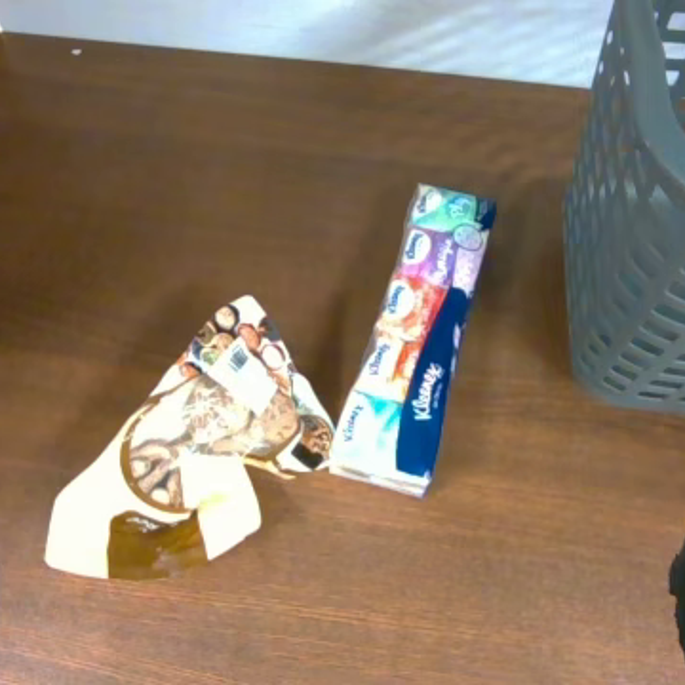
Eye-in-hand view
A tight bounding box around the snack packet @ (x=155, y=510) must grow to also include the colourful tissue pack @ (x=391, y=421). Which side edge has to be pushed outward, the right or left one?
Answer:
right
If you reflected this image in a mirror held along its side edge, would the reflection show the snack packet @ (x=155, y=510) to the left or right of the colourful tissue pack @ (x=391, y=421)?
Answer:
right
